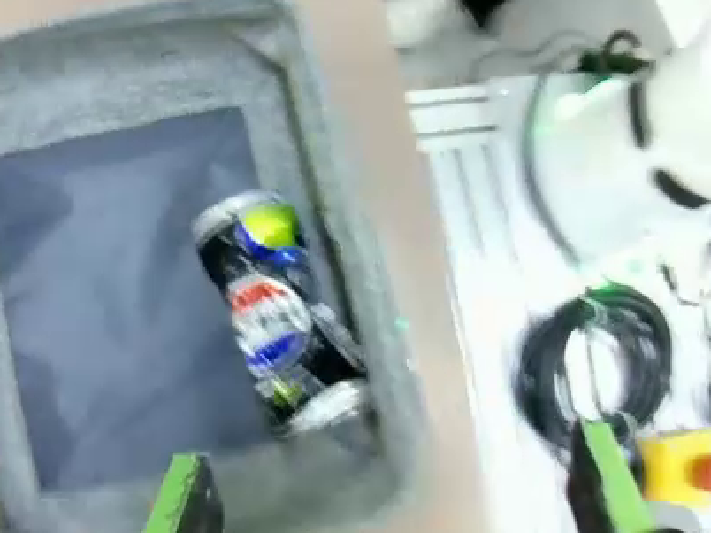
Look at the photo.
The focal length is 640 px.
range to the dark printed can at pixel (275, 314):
32 centimeters
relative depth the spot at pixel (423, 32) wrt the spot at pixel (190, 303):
100 centimeters
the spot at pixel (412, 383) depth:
30 centimeters
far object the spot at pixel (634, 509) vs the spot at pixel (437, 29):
the spot at pixel (437, 29)
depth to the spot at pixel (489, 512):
37 centimeters
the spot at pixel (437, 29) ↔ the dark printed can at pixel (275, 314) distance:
123 centimeters
